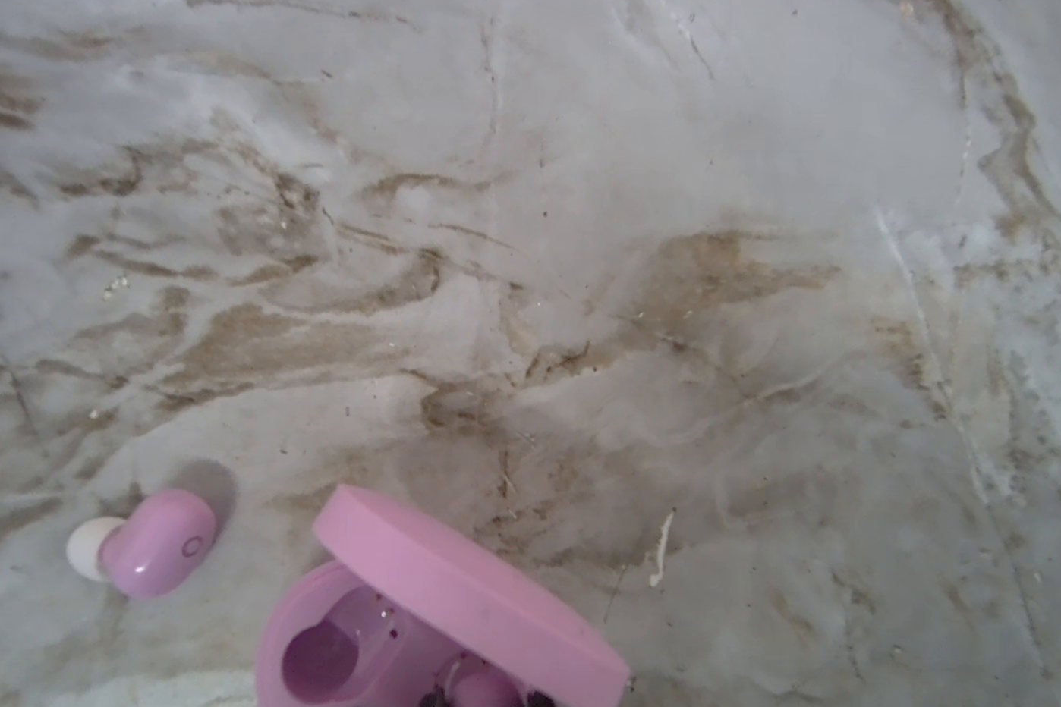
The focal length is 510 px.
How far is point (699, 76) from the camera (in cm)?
14.9
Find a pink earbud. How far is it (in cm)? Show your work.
Location: (146, 551)
Edge pixels: (132, 514), (164, 593)
Apparent size = √((164 - 132)² + (593 - 514)²) = 85 px
Physical size ≈ 1.6 cm
Distance from the camera = focal length × physical size / apparent size = 510 × 1.6 / 85 = 9.6 cm
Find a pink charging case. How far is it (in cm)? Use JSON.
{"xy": [445, 620], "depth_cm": 7.1}
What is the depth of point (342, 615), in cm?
10.2
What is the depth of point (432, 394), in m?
0.127
